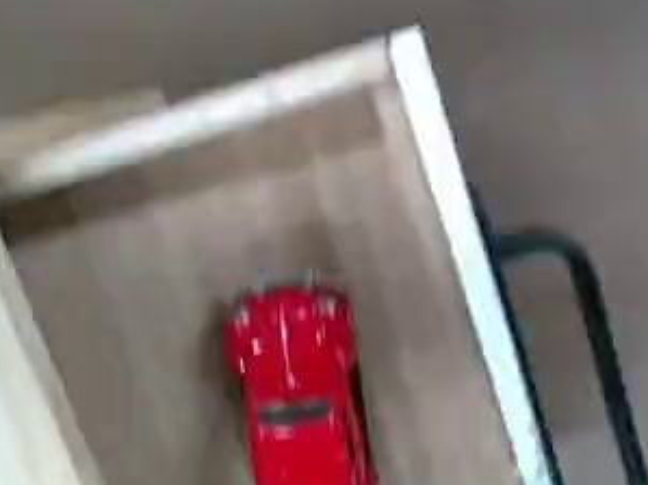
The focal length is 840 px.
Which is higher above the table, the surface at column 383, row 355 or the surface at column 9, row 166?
It's the surface at column 9, row 166.
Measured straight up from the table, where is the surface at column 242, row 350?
It's 151 millimetres up.
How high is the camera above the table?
It's 424 millimetres up.
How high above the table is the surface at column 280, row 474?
Its height is 157 millimetres.
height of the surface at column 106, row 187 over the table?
It's 139 millimetres up.
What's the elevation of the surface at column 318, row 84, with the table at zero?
Its height is 163 millimetres.
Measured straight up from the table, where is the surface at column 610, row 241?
Its height is 0 millimetres.
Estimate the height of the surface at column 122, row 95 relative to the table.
Its height is 0 millimetres.
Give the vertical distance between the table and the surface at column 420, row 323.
It's 123 millimetres up.
